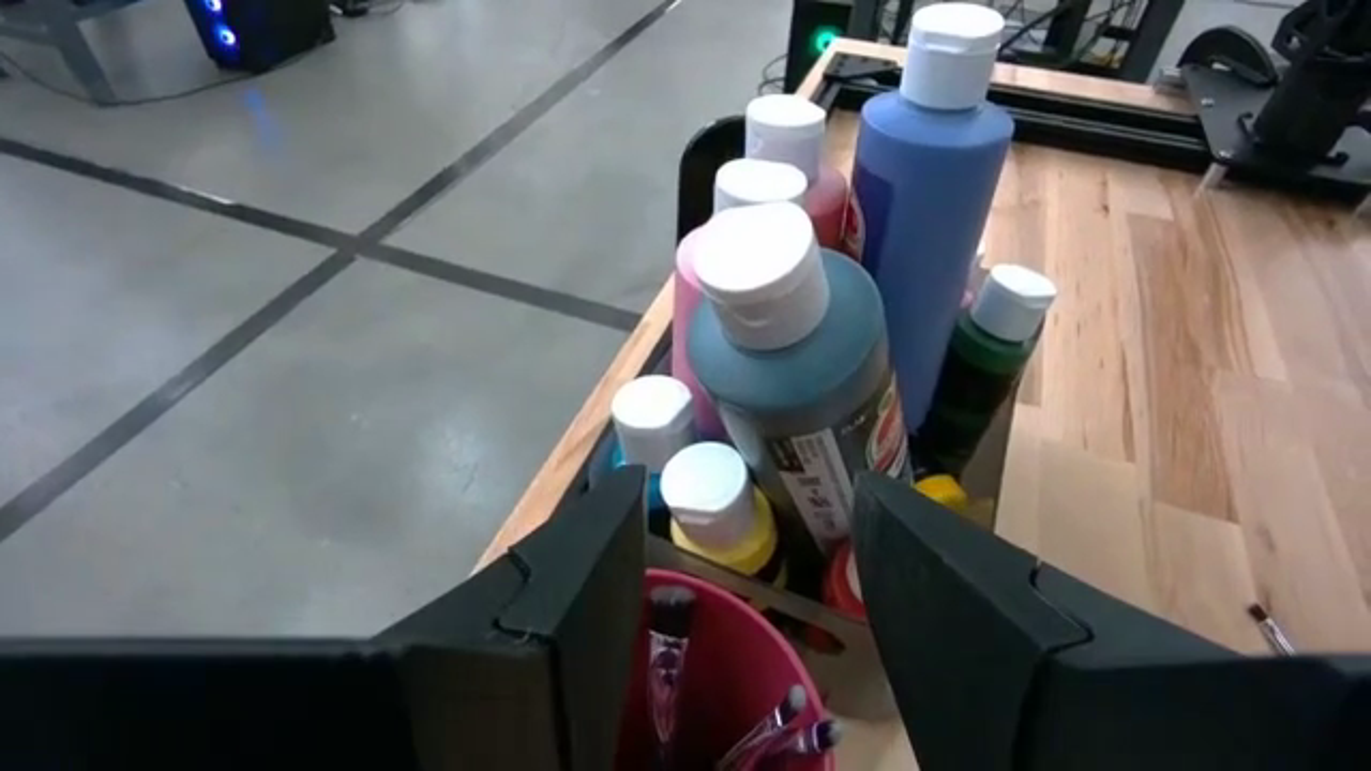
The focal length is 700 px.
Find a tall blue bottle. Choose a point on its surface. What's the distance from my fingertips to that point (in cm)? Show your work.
Where the fingertips would meet: at (754, 512), depth ~ 11.0 cm
Tall blue bottle: at (935, 135), depth ~ 21.7 cm
Ahead = object depth - fingertip depth = 21.7 - 11.0 = 10.7 cm
Right of the fingertips ~ 6.7 cm
Down from the fingertips ~ -9.9 cm
Total distance = sqrt(ahead**2 + right**2 + down**2) = sqrt(10.7**2 + 6.7**2 + (-9.9)**2) = 16.0 cm
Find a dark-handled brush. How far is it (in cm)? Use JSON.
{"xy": [778, 718], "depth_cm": 14.2}
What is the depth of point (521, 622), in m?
0.062
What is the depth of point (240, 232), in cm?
200.0
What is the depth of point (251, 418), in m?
1.491
